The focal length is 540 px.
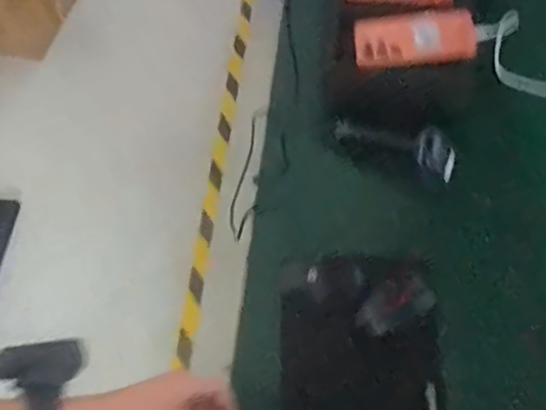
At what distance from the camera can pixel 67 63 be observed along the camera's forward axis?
1843 mm

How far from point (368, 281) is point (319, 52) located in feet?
1.12

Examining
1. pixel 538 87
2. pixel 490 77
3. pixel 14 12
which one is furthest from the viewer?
pixel 14 12

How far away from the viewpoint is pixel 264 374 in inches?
27.02

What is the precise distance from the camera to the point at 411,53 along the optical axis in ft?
2.42

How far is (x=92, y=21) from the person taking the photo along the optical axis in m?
1.84

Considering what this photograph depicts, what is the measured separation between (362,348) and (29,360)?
373mm

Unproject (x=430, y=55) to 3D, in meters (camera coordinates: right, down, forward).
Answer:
(0.223, -0.210, 0.730)

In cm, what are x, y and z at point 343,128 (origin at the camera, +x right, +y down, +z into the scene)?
(10.4, -11.1, 77.2)

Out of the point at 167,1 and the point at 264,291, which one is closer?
the point at 264,291

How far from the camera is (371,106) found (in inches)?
29.96

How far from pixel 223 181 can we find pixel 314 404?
0.98m

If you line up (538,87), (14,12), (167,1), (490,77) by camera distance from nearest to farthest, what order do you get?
(538,87), (490,77), (14,12), (167,1)

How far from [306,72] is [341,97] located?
2.61 inches

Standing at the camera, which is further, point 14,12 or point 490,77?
point 14,12

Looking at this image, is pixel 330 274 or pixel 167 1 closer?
pixel 330 274

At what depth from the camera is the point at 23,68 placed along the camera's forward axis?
1.77m

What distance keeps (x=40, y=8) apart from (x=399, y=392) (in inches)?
59.84

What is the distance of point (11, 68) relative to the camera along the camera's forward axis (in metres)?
1.77

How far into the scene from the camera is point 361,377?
65.5cm

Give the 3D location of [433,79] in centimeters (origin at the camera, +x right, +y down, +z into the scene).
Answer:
(22.8, -17.7, 73.4)

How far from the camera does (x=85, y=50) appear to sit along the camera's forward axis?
184.7 cm

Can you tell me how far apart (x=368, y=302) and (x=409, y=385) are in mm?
109
